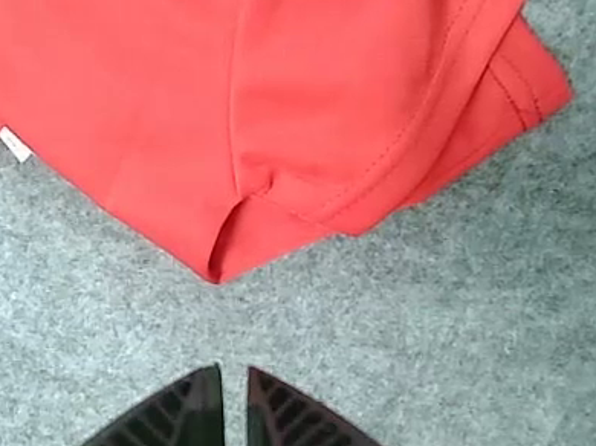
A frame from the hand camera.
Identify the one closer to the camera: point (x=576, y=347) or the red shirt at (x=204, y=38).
That's the red shirt at (x=204, y=38).
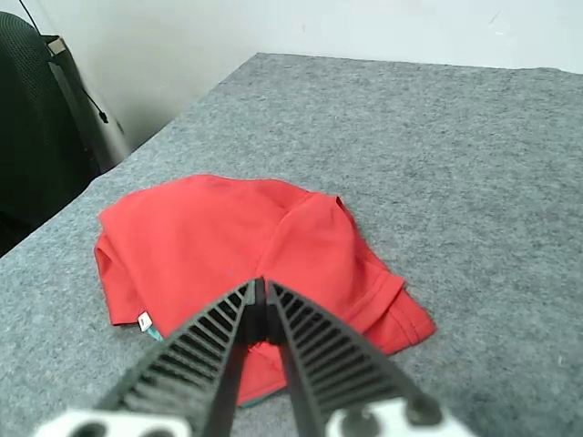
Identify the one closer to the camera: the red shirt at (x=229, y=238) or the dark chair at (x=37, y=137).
That's the red shirt.
